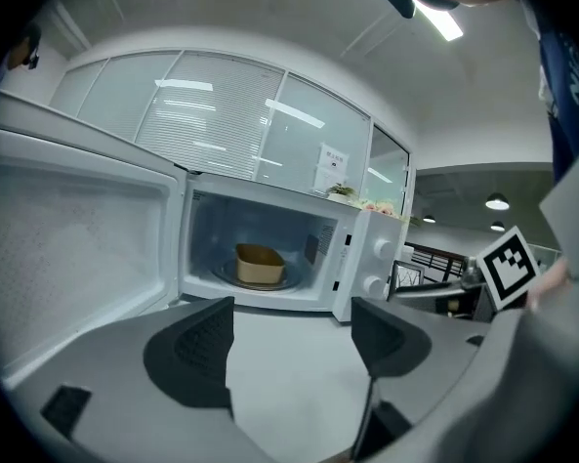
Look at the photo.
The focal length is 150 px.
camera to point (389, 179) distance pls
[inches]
66.2 in
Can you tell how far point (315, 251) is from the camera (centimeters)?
36.9 cm
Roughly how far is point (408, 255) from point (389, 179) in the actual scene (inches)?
69.2 in
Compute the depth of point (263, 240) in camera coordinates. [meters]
0.526 m
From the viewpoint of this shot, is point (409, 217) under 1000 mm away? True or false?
false
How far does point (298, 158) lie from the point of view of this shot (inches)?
47.3 in
